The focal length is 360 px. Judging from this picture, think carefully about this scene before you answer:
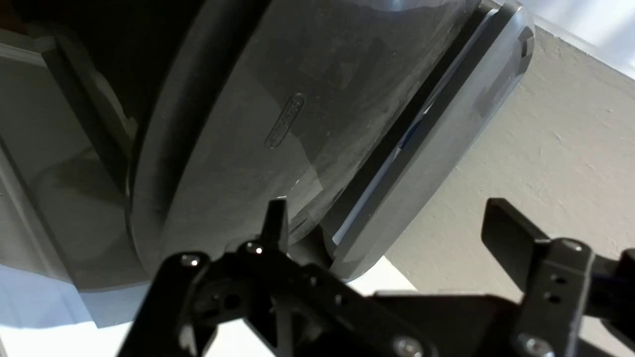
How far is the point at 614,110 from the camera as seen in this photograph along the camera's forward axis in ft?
2.002

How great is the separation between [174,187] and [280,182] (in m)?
0.087

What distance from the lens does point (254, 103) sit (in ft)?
0.667

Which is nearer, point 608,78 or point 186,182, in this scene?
point 186,182

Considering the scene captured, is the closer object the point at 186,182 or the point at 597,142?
the point at 186,182

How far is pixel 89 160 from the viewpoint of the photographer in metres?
0.385

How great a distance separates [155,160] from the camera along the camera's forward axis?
7.84 inches

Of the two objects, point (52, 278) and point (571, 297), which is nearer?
point (571, 297)

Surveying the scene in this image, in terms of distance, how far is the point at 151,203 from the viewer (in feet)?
0.711

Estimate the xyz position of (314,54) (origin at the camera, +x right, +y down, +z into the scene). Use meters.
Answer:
(-0.003, -0.071, 0.207)

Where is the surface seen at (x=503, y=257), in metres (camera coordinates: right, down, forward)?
(0.073, 0.031, 0.143)

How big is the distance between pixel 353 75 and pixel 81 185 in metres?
0.295

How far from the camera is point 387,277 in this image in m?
0.734

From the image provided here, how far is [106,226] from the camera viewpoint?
0.353 metres

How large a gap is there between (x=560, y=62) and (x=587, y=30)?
0.391 meters

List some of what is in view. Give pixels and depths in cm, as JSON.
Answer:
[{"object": "dark panel", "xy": [318, 74], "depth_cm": 22.2}]

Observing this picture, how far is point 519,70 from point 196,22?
55.0 centimetres

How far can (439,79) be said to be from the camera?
17.75 inches
